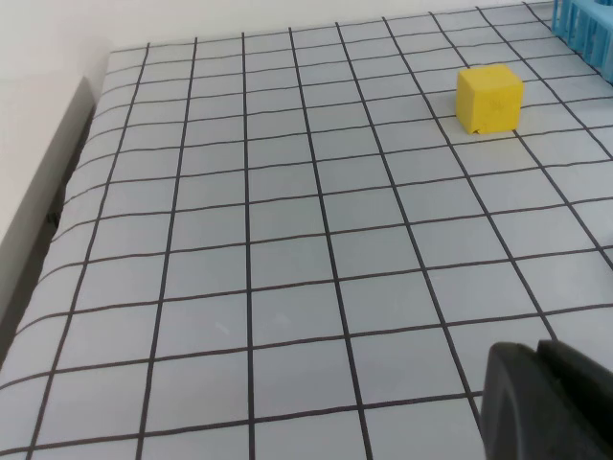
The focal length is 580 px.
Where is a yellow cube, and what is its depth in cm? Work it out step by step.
Position in the image: (488, 99)
Edge pixels: (489, 65), (489, 133)
Size in pixels = 133 − 65 = 68 px
Real size ≈ 4.9 cm
Depth = focal length × real size ÷ size in pixels = 580 × 4.9 ÷ 68 = 41.8 cm
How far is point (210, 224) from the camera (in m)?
0.375
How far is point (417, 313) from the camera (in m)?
0.303
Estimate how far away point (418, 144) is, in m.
0.432
